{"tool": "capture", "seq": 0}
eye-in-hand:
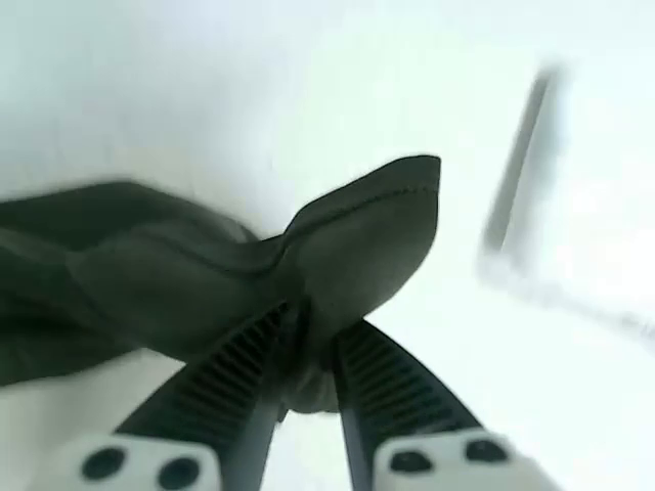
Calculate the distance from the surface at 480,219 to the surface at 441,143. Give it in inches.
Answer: About 2.1 inches.
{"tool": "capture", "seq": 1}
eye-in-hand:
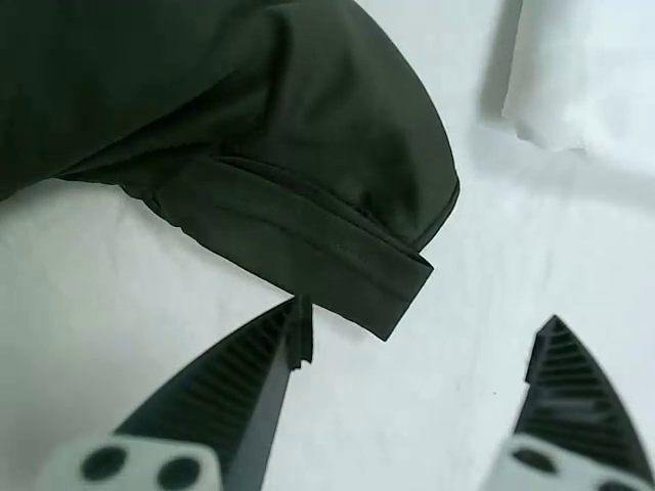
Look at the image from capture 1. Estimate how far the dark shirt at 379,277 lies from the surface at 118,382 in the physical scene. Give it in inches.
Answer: About 5.5 inches.
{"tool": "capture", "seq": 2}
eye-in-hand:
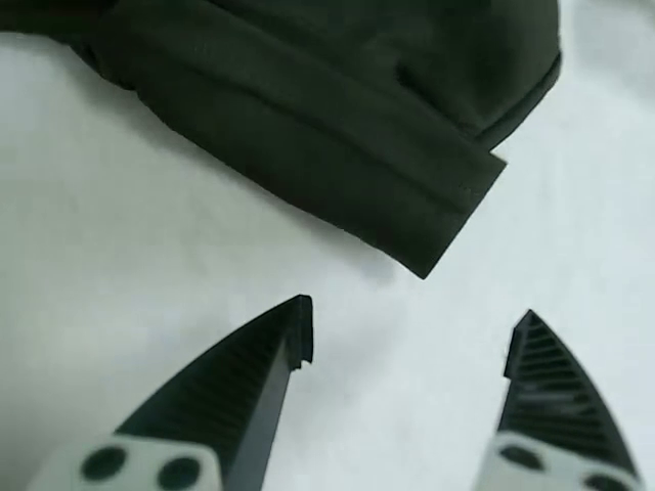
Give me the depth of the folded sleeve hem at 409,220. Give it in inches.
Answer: About 5.4 inches.
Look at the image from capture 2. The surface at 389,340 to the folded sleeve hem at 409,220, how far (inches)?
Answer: About 1.9 inches.
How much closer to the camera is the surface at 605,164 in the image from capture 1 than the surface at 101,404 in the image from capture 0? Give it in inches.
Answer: 3.5 inches.
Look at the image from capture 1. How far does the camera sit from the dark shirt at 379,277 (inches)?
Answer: About 8.3 inches.
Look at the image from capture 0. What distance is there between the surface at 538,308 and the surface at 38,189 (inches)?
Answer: About 12.2 inches.
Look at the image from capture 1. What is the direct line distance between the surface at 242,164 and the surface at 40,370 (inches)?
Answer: About 5.8 inches.
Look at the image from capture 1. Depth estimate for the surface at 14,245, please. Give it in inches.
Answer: About 8.7 inches.
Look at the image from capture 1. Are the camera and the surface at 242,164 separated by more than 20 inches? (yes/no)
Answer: No.
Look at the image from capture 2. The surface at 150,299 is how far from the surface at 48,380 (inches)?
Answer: About 1.7 inches.
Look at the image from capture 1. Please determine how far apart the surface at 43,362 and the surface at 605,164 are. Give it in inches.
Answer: About 10.7 inches.
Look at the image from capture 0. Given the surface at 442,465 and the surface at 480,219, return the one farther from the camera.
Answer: The surface at 480,219.
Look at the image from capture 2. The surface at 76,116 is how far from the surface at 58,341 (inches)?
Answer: About 3.0 inches.
